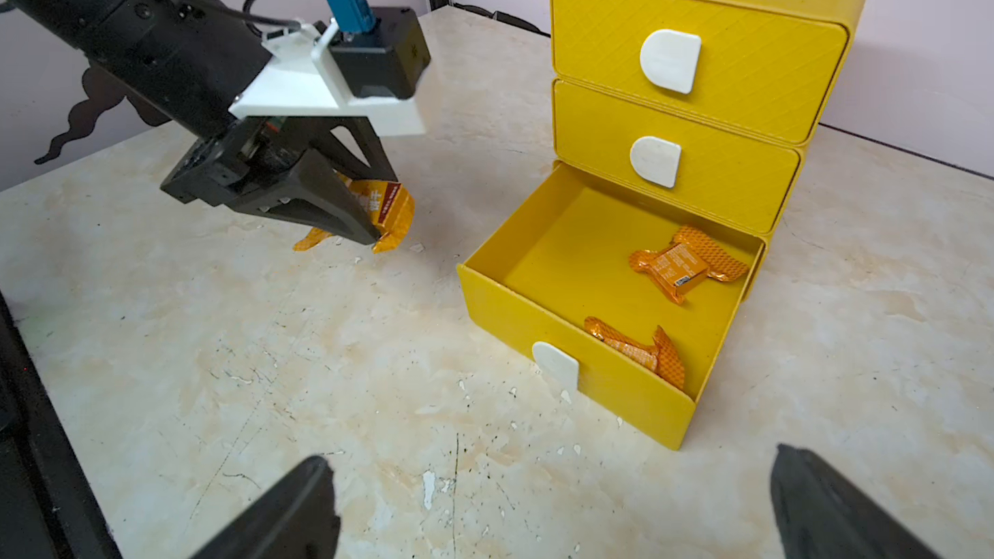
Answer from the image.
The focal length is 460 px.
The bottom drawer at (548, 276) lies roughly 322mm from the fingertips.
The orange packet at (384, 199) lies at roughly 300mm from the camera.
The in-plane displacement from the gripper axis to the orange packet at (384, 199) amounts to 115mm to the left and 36mm down.
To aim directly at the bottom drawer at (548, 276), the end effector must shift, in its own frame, down.
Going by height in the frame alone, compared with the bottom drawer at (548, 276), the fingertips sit lower.
